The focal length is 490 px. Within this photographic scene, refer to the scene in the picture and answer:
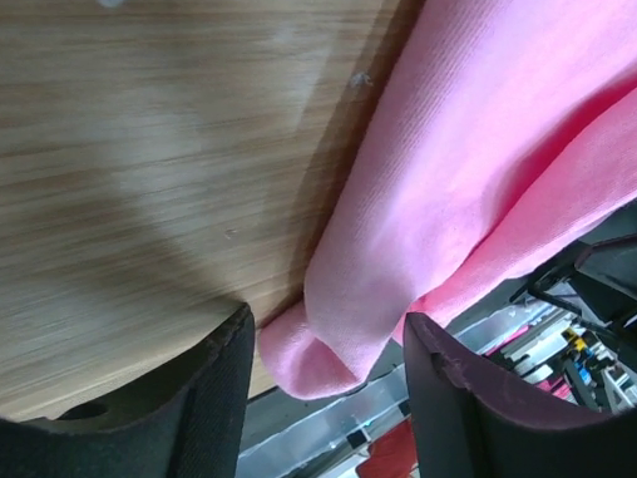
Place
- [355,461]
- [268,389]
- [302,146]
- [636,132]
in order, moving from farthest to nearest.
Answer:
1. [355,461]
2. [268,389]
3. [636,132]
4. [302,146]

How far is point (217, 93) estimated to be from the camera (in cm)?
7.5

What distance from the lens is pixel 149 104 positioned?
7.0 cm

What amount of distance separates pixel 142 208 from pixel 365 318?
7.8 cm

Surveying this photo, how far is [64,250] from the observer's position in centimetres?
8.5

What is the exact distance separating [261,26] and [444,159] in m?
0.061

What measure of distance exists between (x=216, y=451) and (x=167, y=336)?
4.8cm

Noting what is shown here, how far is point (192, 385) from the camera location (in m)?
0.087

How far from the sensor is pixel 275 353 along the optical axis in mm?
164

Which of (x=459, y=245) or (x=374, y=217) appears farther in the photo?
(x=459, y=245)

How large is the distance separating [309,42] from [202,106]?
0.019 meters

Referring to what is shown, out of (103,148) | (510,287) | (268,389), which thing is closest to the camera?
(103,148)

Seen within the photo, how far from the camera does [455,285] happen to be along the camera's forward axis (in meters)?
0.177

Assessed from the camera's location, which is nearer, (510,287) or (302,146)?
(302,146)

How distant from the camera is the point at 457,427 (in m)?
0.078

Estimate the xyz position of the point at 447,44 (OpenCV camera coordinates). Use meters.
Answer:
(0.022, -0.033, 0.083)

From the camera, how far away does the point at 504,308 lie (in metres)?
0.479

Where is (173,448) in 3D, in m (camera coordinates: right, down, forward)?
(-0.021, 0.030, 0.070)

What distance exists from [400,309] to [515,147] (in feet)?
0.194

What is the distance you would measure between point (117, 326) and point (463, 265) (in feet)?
0.375

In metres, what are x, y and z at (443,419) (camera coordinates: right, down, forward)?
(0.023, 0.033, 0.088)

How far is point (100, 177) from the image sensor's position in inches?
3.00

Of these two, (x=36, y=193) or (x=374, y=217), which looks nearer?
(x=36, y=193)
